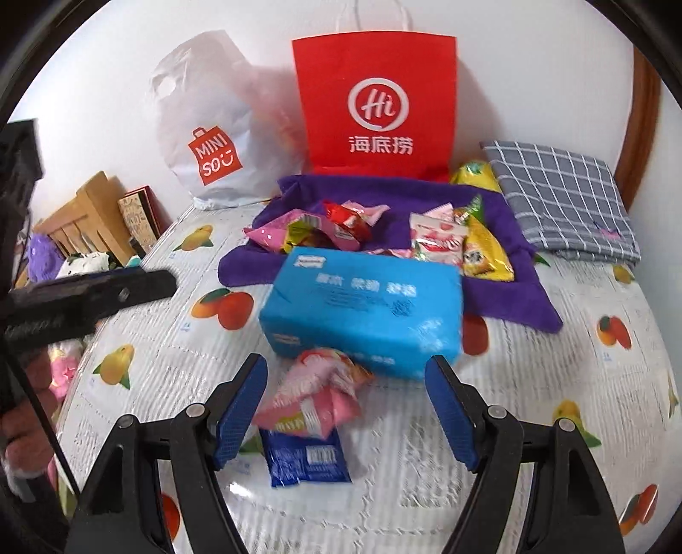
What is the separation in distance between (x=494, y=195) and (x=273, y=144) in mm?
357

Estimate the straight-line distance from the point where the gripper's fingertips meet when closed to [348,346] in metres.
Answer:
0.063

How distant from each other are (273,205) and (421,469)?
35.0 centimetres

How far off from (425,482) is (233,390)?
0.159m

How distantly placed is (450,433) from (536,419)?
0.167 m

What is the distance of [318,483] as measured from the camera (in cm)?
15.5

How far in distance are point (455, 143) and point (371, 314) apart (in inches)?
16.28

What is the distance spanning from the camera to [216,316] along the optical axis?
26.9cm

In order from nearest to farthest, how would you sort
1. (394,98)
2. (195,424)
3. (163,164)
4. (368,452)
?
(195,424), (368,452), (394,98), (163,164)

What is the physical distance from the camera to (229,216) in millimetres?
413

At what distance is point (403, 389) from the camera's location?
0.671 ft

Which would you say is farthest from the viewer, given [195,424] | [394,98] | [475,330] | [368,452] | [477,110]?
[477,110]

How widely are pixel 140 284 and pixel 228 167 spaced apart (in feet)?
1.096

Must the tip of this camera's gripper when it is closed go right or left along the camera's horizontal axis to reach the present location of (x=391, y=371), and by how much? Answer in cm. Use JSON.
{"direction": "right", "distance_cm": 3.5}

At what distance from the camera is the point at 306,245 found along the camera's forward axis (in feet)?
0.877

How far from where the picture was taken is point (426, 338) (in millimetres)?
172

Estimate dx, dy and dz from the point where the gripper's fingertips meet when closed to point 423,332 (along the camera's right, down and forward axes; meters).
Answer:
(0.052, -0.007, 0.045)

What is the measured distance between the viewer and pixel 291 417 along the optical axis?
135 millimetres

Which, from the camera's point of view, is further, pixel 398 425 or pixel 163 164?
pixel 163 164

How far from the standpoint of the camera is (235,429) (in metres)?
0.074

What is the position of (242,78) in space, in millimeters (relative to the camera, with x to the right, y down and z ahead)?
(-156, -316, 273)

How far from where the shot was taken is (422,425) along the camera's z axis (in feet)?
0.596

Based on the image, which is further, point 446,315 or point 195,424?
point 446,315

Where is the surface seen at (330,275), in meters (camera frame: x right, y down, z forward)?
(-0.013, -0.012, 0.213)

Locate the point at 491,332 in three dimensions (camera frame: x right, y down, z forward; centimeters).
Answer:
(14.4, 4.3, 23.1)

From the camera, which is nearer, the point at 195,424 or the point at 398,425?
the point at 195,424

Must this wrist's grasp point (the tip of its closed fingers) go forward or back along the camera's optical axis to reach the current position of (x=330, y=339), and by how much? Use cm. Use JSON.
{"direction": "forward", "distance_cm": 6.2}
